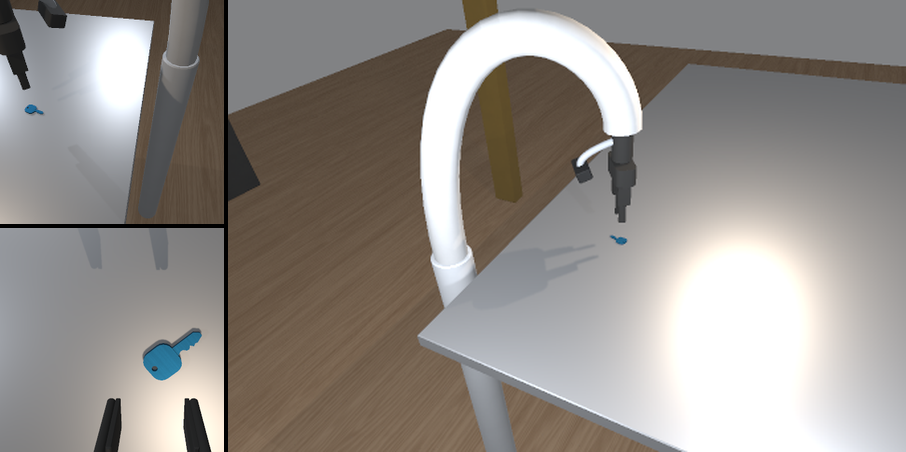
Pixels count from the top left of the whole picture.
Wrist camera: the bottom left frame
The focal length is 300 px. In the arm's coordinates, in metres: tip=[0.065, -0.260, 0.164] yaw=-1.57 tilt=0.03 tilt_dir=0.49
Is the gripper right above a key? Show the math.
Key: pixel (168, 357)
Going straight down, the gripper lands at: (154, 357)
Gap right in the image ≈ 0.009 m
Gap up in the image ≈ 0.000 m
Image right, in the arm's axes = (cos(yaw), sin(yaw)) = (cos(-1.57), sin(-1.57)) = (0.001, -1.000)
Image up, in the arm's axes = (-sin(yaw), cos(yaw)) = (1.000, 0.001)
Move = gap right · image right + gap up · image up = 0.009 · (0.001, -1.000) + 0.000 · (1.000, 0.001) = (0.000, -0.009) m
Goal = tip + move = (0.065, -0.260) + (0.000, -0.009) = (0.065, -0.269) m
Distance to move = √(0.000² + (-0.009)²) = 0.009 m
Lined up (within 0.02 m)? 0.009 < 0.02, so yes
